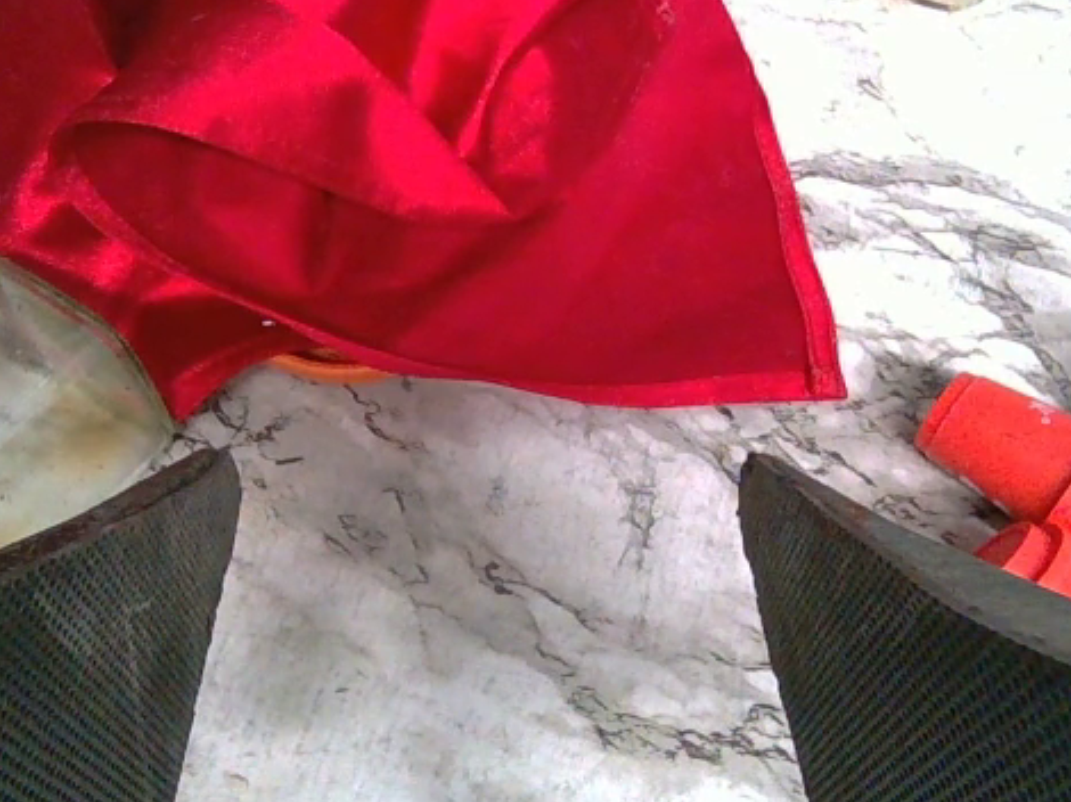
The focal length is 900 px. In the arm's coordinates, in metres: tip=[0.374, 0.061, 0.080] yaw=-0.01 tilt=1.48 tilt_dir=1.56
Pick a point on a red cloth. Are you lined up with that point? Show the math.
Red cloth: pixel (395, 87)
Going straight down, the gripper lands at: (458, 621)
Gap right in the picture ≈ -0.019 m
Gap up in the picture ≈ 0.114 m
Picture right, in the arm's axes = (cos(yaw), sin(yaw)) = (cos(-0.01), sin(-0.01)) = (1.000, -0.010)
Picture up, in the arm's axes = (-sin(yaw), cos(yaw)) = (0.010, 1.000)
Move = gap right × picture right + gap up × picture up = -0.019 × (1.000, -0.010) + 0.114 × (0.010, 1.000) = (-0.018, 0.114) m
Target = tip + move = (0.374, 0.061) + (-0.018, 0.114) = (0.356, 0.175) m
Distance to move = √((-0.018)² + 0.114²) = 0.115 m
Lined up (within 0.02 m)? 0.115 ≥ 0.02, so no
